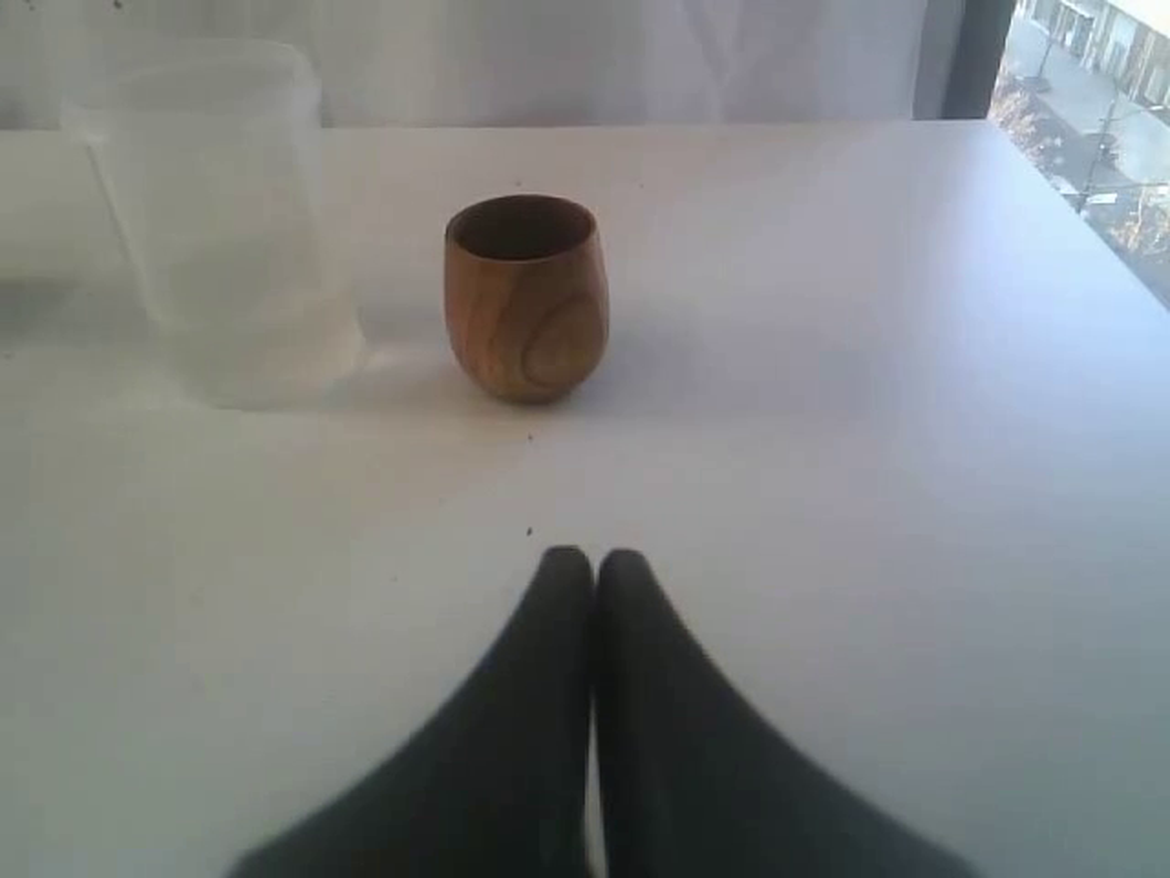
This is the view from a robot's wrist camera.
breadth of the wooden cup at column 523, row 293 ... 79 millimeters.
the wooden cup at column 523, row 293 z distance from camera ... 410 millimeters.
